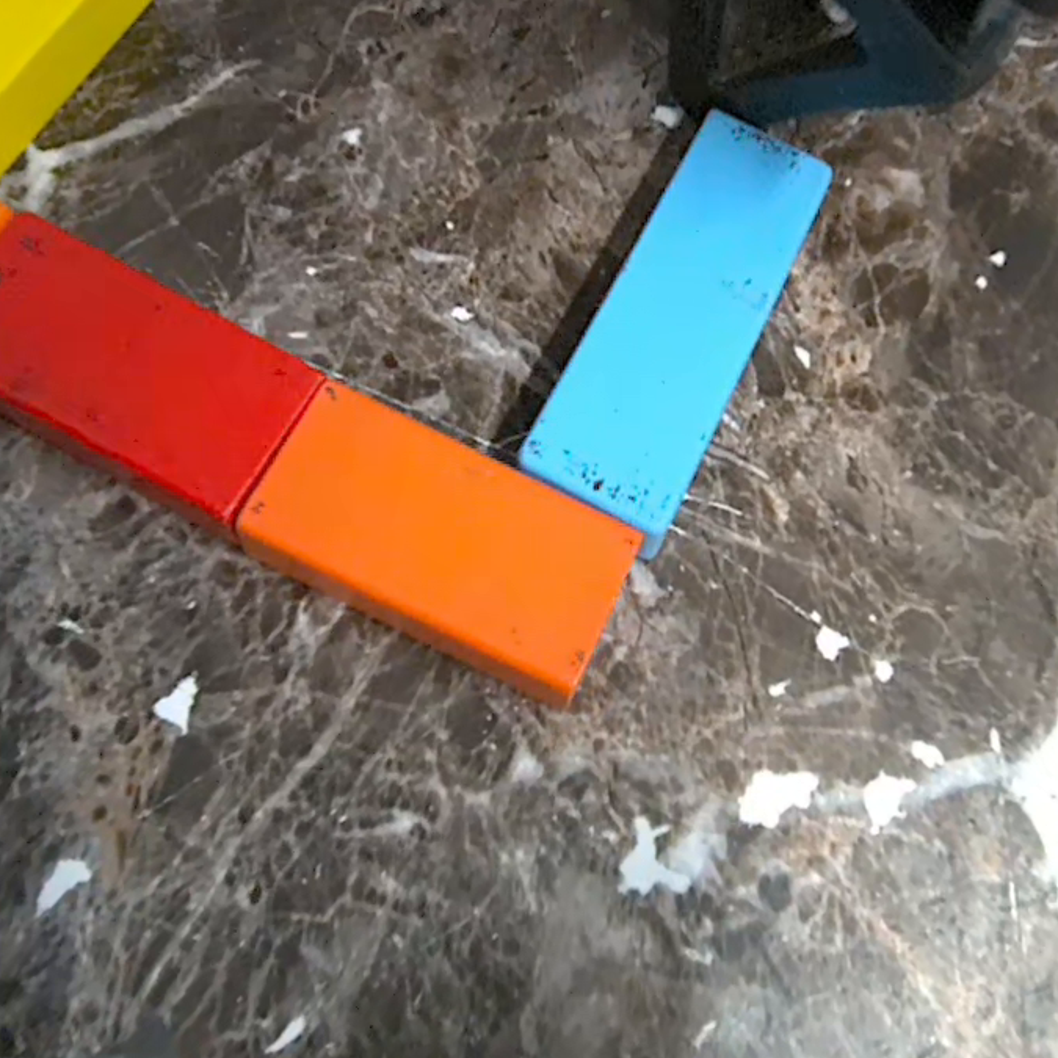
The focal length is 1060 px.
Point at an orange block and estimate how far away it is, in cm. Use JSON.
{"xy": [419, 530], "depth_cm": 17.4}
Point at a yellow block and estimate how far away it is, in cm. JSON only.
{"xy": [11, 8], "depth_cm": 19.7}
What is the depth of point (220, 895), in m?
0.161
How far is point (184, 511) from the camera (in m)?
0.177
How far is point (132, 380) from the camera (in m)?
0.175
